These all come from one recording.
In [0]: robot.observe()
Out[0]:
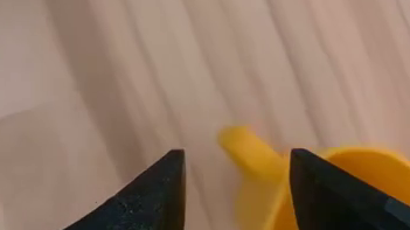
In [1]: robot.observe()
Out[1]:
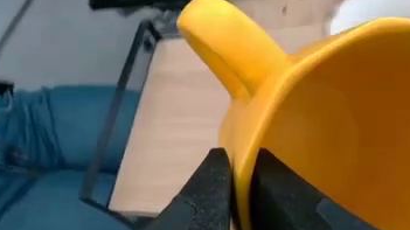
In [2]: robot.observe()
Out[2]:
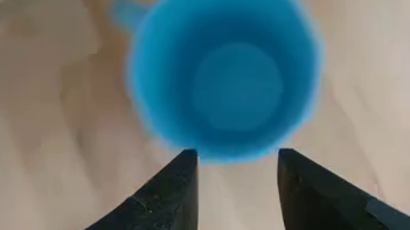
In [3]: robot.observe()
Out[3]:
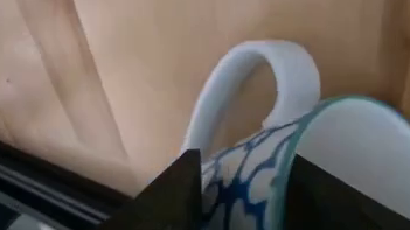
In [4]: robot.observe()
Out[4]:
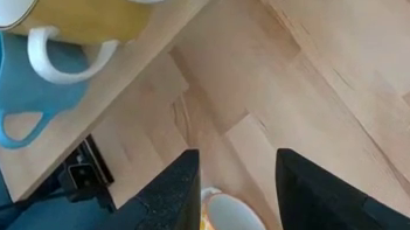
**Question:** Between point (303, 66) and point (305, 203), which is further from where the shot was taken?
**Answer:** Point (303, 66).

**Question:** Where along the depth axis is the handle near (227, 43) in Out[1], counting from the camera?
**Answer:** About 104 mm.

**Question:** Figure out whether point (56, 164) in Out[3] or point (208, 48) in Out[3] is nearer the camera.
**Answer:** Point (208, 48) in Out[3].

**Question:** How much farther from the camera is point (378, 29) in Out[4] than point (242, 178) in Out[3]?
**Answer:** 304 mm.

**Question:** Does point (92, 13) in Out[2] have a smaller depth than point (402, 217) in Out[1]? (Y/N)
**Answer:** N.

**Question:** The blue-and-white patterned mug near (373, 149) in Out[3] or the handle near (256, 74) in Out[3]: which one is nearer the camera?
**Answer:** The blue-and-white patterned mug.

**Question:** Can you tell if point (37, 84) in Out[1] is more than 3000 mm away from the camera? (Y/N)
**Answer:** N.

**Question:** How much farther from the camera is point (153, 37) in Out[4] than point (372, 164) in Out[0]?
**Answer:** 170 mm.

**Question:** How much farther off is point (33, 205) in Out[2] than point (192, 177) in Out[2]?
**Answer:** About 199 mm.

